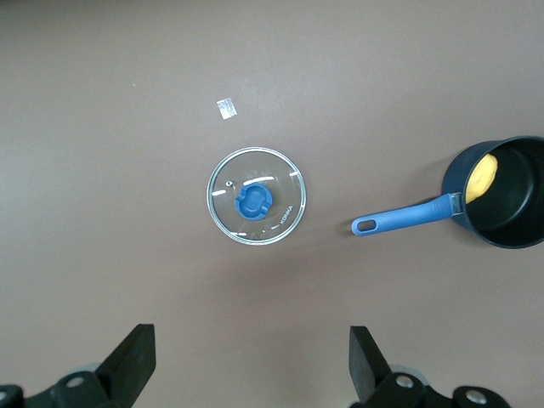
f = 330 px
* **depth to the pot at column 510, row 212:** 54.7 cm
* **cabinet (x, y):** not found
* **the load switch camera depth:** no load switch visible
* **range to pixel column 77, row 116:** 56.0 cm
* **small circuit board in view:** no
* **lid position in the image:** column 256, row 207
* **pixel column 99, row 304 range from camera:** 62.4 cm
